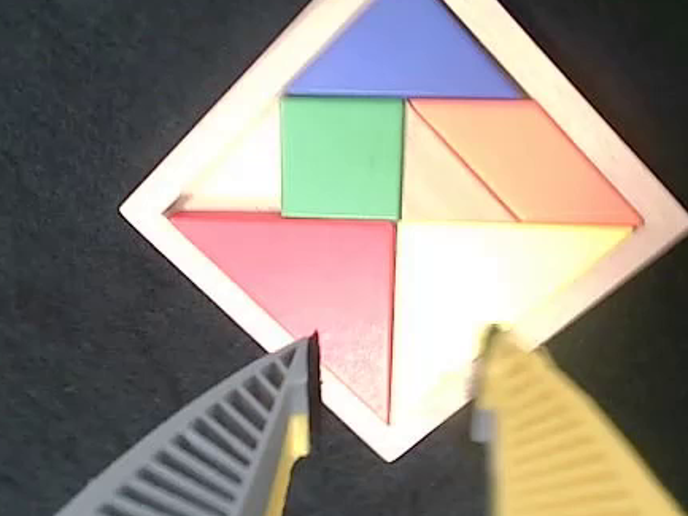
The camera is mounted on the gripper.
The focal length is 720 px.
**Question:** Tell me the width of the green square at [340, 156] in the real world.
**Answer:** 3.5 cm.

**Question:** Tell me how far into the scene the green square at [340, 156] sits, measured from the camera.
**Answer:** 21.1 cm.

